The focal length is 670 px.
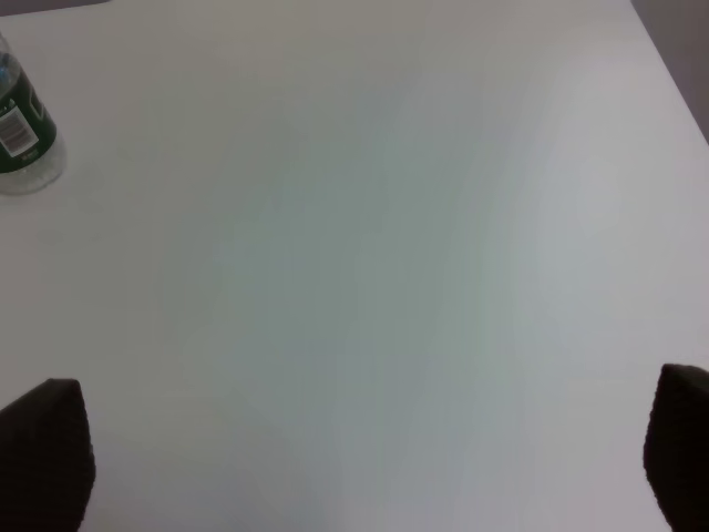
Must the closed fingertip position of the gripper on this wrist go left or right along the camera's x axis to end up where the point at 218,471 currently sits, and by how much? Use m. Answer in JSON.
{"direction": "left", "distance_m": 0.076}

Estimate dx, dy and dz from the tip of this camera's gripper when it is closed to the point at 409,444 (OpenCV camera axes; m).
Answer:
(0.027, 0.065, 0.246)

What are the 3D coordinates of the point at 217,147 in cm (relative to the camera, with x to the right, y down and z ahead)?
(-10.2, -9.3, 50.8)

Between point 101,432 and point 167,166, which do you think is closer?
point 101,432

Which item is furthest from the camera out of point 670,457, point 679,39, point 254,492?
point 679,39

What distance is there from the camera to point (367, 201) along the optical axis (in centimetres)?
47.0

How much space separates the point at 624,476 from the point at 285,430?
0.18 meters

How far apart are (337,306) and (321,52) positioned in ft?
0.84

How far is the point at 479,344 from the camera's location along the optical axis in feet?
1.32

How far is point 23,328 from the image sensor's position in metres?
0.42

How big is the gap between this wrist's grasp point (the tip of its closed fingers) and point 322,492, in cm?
24.8

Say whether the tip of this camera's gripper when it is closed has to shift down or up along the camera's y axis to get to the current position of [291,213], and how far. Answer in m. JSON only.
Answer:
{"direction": "up", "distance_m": 0.071}

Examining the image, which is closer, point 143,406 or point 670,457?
point 670,457

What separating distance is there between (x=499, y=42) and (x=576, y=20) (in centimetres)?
7.4

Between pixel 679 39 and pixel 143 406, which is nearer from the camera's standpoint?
pixel 143 406

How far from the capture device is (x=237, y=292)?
42.9 cm

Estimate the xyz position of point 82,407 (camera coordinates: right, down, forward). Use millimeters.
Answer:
(-46, 23, 114)

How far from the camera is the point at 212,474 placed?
0.36 meters

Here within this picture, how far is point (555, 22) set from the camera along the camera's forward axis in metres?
0.58

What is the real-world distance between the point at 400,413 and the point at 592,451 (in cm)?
10.4

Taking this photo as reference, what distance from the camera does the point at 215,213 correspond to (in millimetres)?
470

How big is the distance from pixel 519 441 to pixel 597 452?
42 mm

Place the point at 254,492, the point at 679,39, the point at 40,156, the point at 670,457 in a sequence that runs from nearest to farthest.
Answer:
1. the point at 670,457
2. the point at 254,492
3. the point at 40,156
4. the point at 679,39

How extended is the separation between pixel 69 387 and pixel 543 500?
0.29m

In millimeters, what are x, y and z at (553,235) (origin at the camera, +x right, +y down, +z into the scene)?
(135, -23, 449)

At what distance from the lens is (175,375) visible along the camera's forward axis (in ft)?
1.30

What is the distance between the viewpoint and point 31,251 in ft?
1.50
